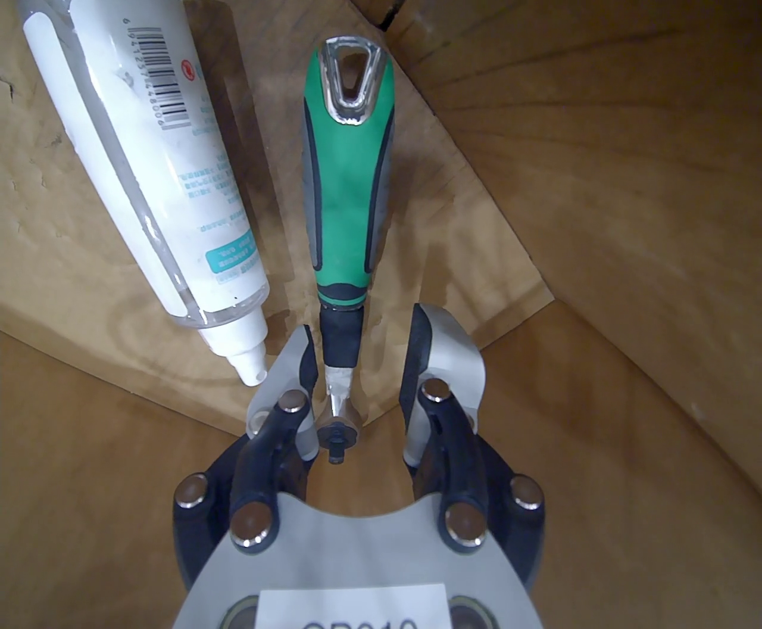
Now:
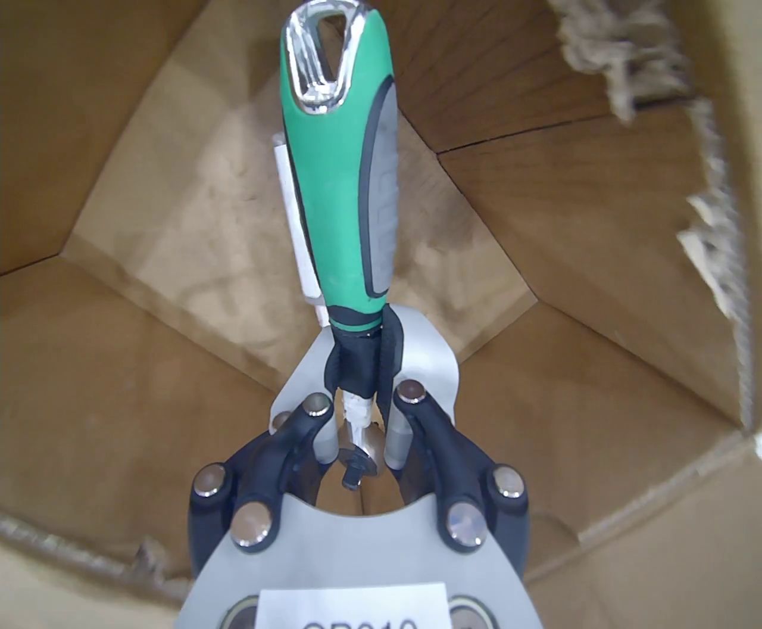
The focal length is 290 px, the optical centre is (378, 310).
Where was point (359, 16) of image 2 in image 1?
moved
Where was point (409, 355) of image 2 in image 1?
moved
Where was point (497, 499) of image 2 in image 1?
on the gripper
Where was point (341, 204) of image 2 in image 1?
moved
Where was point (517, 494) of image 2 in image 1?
on the gripper
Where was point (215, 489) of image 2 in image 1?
on the gripper
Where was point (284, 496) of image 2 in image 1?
on the gripper
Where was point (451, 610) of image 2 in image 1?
on the gripper
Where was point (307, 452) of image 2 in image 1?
on the gripper
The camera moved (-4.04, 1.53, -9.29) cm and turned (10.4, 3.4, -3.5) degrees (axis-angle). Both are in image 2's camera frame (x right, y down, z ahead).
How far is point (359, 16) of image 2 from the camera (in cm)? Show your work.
Match in image 1: it moved, so can't triangulate
Depth: about 5.5 cm
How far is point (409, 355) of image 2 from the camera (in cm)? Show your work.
Match in image 1: it moved, so can't triangulate
Depth: about 9.8 cm
